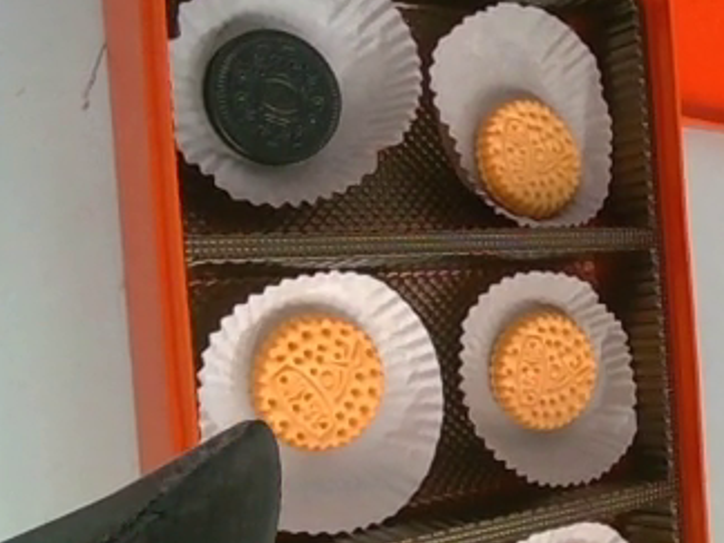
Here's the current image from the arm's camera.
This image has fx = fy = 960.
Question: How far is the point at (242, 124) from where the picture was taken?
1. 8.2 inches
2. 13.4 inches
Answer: 2. 13.4 inches

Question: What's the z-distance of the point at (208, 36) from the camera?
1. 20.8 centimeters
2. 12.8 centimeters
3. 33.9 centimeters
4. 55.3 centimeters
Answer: 3. 33.9 centimeters

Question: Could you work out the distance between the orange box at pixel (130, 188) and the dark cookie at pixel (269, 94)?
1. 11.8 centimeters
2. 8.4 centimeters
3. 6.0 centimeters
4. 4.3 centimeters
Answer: 3. 6.0 centimeters

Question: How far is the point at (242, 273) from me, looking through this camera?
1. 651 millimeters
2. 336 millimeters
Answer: 2. 336 millimeters

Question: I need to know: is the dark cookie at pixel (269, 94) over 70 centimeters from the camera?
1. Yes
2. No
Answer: 2. No

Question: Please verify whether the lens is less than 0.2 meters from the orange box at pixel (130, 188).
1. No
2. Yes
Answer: 1. No

